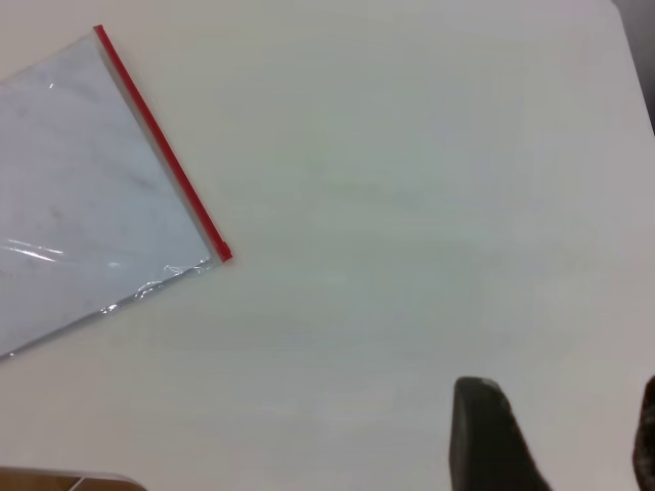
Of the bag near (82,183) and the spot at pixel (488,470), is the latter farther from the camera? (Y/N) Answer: N
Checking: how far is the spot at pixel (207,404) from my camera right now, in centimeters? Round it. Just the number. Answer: 48
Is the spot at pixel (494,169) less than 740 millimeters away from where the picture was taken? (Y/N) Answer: Y
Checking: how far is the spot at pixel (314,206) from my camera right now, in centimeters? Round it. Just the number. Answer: 57
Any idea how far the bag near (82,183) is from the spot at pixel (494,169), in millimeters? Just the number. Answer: 387
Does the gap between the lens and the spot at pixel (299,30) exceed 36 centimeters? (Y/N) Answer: Y
